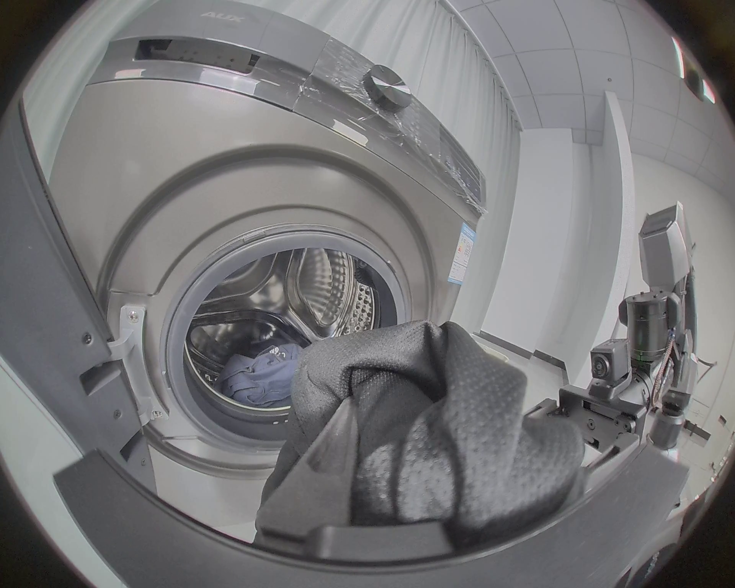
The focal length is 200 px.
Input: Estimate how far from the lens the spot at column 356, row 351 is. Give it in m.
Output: 0.111
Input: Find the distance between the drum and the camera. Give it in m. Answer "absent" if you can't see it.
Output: 0.522
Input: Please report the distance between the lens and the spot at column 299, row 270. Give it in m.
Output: 0.481
